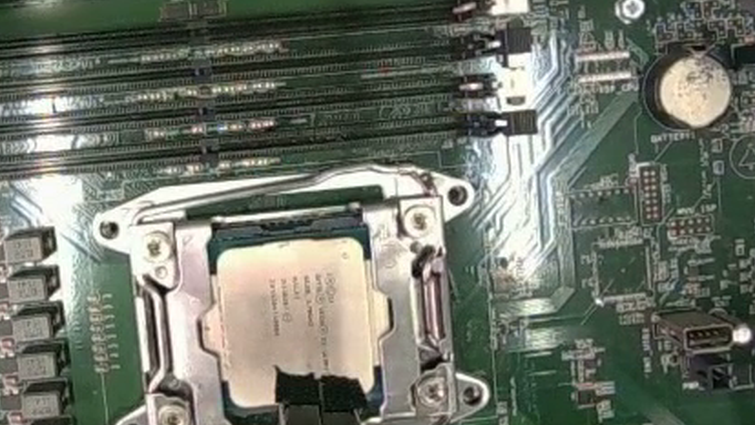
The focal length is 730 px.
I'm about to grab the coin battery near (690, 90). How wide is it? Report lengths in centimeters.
It measures about 2.4cm.

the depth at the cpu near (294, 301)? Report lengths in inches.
It's roughly 7.5in from the lens.

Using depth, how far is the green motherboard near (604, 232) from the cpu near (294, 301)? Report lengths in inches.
About 3.5in, straight-line.

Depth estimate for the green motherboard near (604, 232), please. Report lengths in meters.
The green motherboard near (604, 232) sits about 0.202m away.

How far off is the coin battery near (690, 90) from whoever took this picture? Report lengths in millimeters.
I'd say 195mm.

